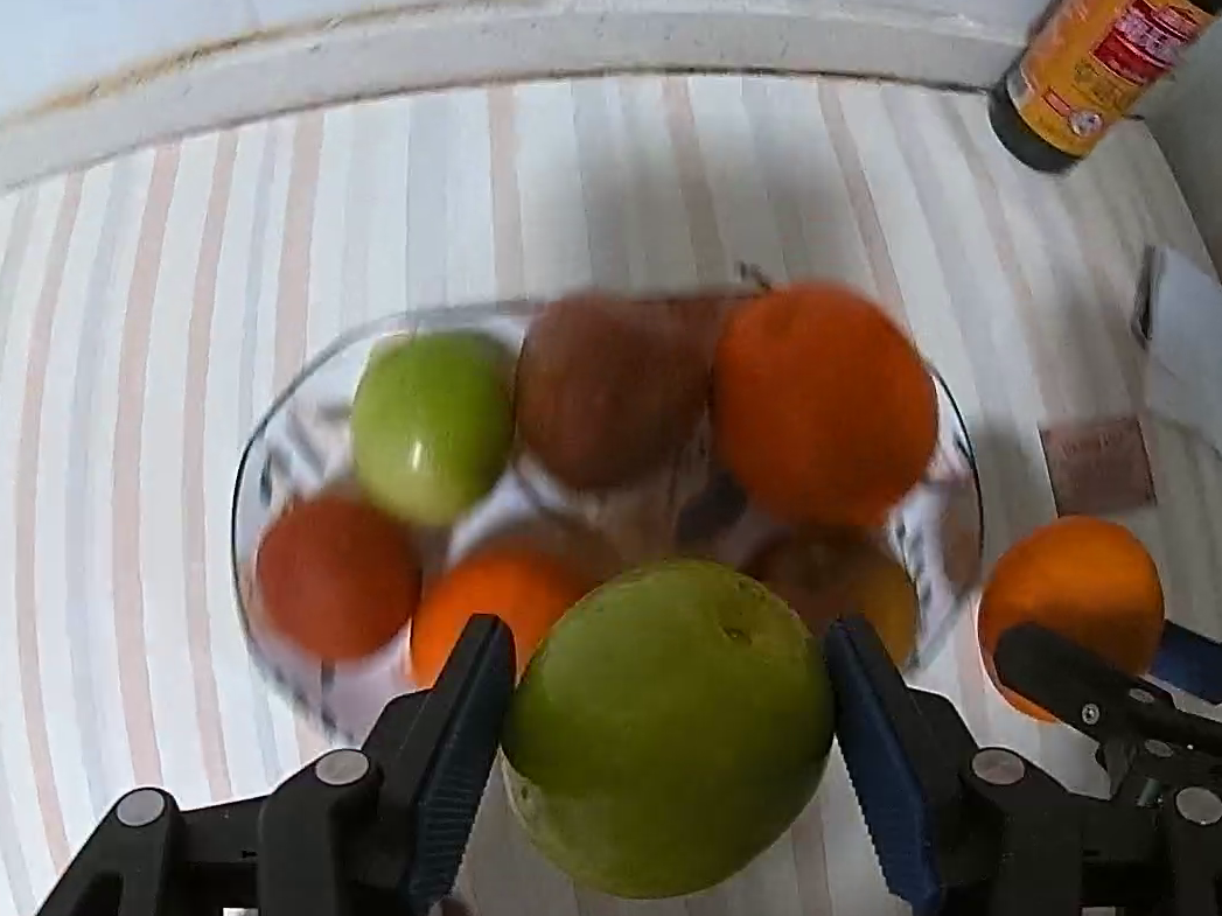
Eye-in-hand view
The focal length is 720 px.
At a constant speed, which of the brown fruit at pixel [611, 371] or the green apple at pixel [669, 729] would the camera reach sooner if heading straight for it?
the green apple

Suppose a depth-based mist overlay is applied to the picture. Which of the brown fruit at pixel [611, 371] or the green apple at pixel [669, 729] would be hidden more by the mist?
the brown fruit

